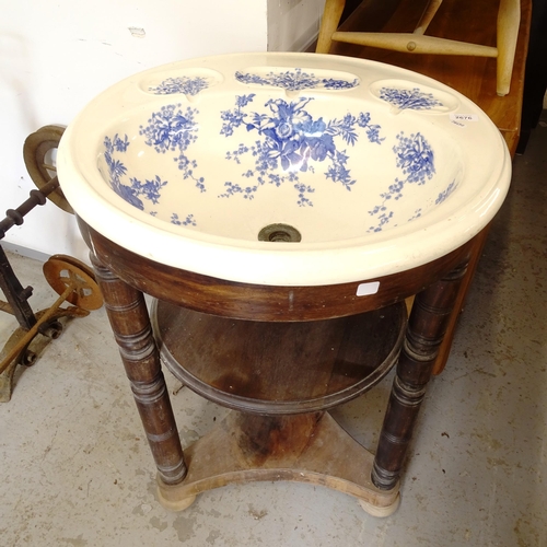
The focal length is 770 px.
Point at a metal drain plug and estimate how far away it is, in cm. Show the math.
Position in the image: (279, 233)
Edges: (258, 232), (301, 235)
Size in pixels = √((301 − 258)² + (235 − 232)²) = 43 px
True size ≈ 6.6 cm
Distance from the camera = focal length × true size ÷ size in pixels = 770 × 6.6 ÷ 43 = 118.2 cm
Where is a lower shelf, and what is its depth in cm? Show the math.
Position in the image: (279, 358)
Edges: (161, 353), (395, 358)
Size in pixels = √((395 − 161)² + (358 − 353)²) = 234 px
True size ≈ 39.1 cm
Distance from the camera = focal length × true size ÷ size in pixels = 770 × 39.1 ÷ 234 = 128.7 cm
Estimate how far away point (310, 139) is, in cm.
122.5
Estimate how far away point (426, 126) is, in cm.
113.2
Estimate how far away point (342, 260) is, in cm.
90.6
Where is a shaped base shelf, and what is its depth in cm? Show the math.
Position in the image: (280, 460)
Edges: (160, 479), (398, 486)
Size in pixels = √((398 − 160)² + (486 − 479)²) = 238 px
True size ≈ 46.1 cm
Distance from the camera = focal length × true size ÷ size in pixels = 770 × 46.1 ÷ 238 = 149.1 cm
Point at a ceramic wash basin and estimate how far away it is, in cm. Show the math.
Position in the image: (283, 169)
Edges: (57, 162), (510, 175)
Size in pixels = √((510 − 57)² + (175 − 162)²) = 453 px
True size ≈ 68.9 cm
Distance from the camera = focal length × true size ÷ size in pixels = 770 × 68.9 ÷ 453 = 117.1 cm
